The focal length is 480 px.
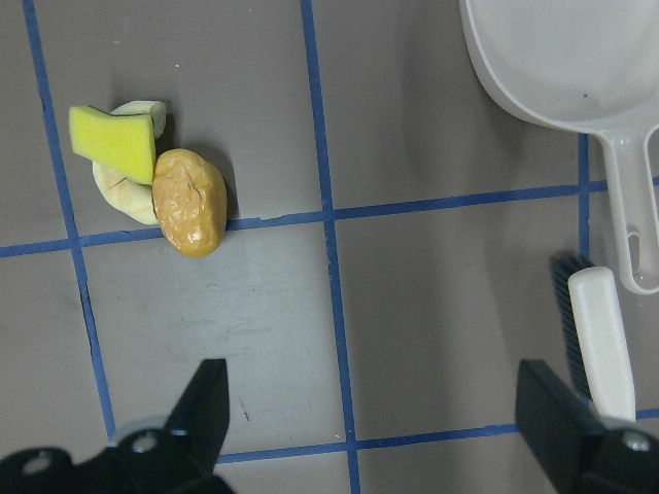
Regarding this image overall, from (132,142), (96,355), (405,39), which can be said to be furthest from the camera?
(96,355)

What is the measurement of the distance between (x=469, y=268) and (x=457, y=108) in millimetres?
149

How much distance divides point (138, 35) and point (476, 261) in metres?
0.37

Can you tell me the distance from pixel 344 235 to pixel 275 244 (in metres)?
0.07

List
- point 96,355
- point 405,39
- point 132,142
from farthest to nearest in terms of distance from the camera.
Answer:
point 96,355 → point 405,39 → point 132,142

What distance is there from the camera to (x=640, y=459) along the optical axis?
0.303 feet

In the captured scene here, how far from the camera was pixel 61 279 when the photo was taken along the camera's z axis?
44.9 cm

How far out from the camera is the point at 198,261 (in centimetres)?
44.9

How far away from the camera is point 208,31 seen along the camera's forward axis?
1.391 ft

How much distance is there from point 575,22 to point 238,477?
1.761 ft

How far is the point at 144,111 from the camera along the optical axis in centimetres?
40.4

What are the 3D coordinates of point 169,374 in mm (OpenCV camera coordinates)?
(-159, 124, 461)

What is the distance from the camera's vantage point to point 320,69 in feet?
1.41

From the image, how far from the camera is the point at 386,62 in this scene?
43.0 cm

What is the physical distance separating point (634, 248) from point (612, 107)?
0.469 ft

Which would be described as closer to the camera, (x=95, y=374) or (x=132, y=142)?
(x=132, y=142)

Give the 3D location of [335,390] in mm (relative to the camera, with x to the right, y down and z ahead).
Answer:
(1, 141, 465)

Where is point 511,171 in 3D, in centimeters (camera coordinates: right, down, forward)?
(16.5, -7.0, 44.5)

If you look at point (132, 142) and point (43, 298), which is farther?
point (43, 298)

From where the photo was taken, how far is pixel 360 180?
1.451ft

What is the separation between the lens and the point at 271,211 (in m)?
0.44

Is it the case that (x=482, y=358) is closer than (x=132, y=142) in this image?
No

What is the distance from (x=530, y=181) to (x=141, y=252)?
1.217ft
